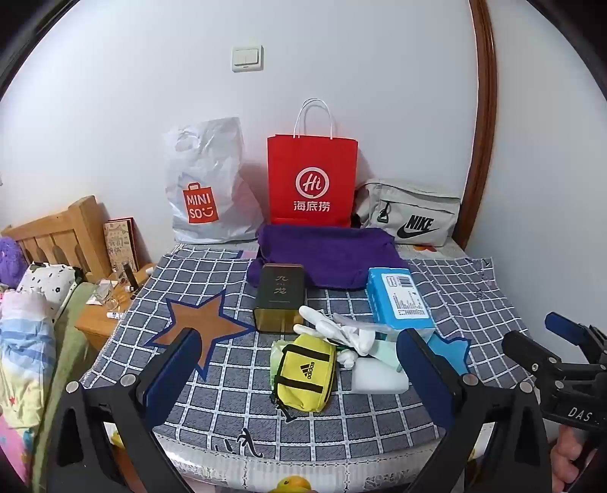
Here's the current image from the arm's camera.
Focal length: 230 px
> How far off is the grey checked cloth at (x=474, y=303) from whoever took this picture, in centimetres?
Depth: 42 cm.
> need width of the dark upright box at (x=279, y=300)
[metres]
About 0.08 m.
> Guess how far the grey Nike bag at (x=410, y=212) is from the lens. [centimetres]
Close to 60 cm.
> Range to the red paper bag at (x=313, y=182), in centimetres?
It's 57 cm away.
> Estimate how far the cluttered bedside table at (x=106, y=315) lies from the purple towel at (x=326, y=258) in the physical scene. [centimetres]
My estimate is 72 cm.
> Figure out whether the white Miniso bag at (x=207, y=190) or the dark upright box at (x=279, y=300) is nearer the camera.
It looks like the dark upright box is nearer.
